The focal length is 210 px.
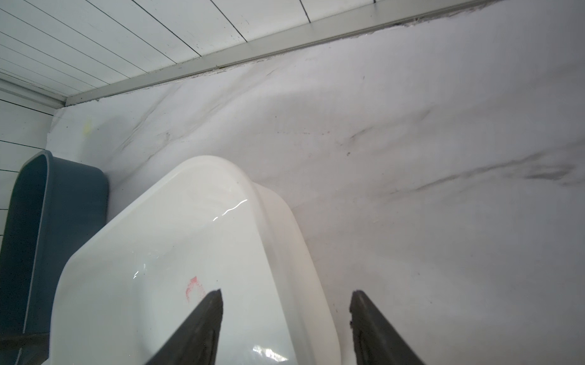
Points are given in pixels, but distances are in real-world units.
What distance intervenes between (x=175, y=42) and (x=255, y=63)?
12.8 centimetres

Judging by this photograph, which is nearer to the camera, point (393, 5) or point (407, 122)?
point (407, 122)

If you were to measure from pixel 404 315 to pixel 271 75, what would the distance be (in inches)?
7.61

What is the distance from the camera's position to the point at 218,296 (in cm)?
9.1

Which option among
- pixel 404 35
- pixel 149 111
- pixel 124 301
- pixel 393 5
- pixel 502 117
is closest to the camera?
pixel 502 117

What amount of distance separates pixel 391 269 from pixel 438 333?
0.111ft

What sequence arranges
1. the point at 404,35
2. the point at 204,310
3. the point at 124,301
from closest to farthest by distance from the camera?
1. the point at 204,310
2. the point at 404,35
3. the point at 124,301

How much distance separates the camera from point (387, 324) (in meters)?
0.074

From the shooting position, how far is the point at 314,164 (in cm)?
15.9

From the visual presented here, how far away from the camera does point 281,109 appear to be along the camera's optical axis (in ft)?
0.594

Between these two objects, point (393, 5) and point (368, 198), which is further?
point (393, 5)

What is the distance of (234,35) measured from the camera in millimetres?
230

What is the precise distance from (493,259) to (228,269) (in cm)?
16.7

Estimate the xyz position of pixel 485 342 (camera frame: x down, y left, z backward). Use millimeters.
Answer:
(71, -92, -104)

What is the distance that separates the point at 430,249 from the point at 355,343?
6.4cm

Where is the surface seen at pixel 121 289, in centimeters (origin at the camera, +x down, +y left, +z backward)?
(10.5, 18.1, -21.8)

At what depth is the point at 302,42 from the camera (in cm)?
20.3

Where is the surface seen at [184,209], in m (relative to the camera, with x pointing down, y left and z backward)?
(0.021, 0.087, -0.168)

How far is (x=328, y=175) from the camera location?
0.152 m

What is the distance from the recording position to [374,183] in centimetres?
13.8

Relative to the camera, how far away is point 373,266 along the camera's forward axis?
13.0cm

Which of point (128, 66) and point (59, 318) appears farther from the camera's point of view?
point (128, 66)

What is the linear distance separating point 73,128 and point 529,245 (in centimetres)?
63.3
